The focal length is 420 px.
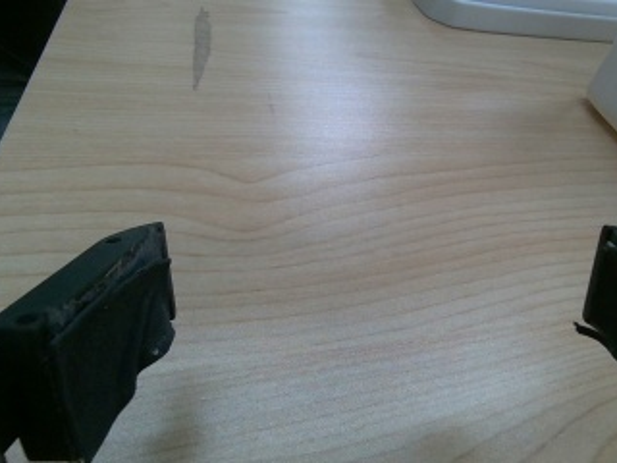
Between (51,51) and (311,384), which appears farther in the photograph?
(51,51)

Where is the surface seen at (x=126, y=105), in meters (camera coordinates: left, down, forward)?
(0.093, -0.065, 0.222)

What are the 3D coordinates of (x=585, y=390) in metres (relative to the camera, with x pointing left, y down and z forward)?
(-0.101, 0.058, 0.145)

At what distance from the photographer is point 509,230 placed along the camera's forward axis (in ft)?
0.64

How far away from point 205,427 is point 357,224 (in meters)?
0.10

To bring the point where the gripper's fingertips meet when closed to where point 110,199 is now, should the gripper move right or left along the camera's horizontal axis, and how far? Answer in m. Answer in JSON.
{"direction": "left", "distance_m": 0.099}

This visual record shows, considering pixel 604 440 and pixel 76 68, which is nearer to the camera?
pixel 604 440

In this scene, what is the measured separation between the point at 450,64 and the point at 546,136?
9.1 cm

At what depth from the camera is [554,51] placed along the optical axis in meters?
0.35

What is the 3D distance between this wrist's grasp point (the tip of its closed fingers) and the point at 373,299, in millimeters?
53

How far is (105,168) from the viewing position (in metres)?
0.19

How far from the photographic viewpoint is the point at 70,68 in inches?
9.34

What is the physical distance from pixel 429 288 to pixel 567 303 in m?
0.06

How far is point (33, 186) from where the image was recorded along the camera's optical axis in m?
0.18

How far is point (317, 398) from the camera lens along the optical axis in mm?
135

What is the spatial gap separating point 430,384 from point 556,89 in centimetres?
26.6

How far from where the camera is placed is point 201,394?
0.13m

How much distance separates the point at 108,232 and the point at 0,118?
1.27m

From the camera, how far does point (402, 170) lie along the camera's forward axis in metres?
0.21

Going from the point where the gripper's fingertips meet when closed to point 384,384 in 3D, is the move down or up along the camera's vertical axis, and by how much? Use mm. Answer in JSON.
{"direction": "down", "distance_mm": 44}

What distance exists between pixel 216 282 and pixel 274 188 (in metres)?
0.06

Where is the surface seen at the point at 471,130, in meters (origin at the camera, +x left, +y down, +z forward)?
(-0.099, -0.062, 0.248)

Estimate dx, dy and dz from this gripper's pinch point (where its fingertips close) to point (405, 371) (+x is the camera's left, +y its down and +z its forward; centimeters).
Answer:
(-1.7, 4.1, 3.1)

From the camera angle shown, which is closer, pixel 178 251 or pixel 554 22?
pixel 178 251

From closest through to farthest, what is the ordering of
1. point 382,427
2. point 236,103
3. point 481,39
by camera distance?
point 382,427, point 236,103, point 481,39

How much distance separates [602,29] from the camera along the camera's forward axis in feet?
1.18

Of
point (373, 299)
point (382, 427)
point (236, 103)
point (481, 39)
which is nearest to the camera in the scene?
point (382, 427)
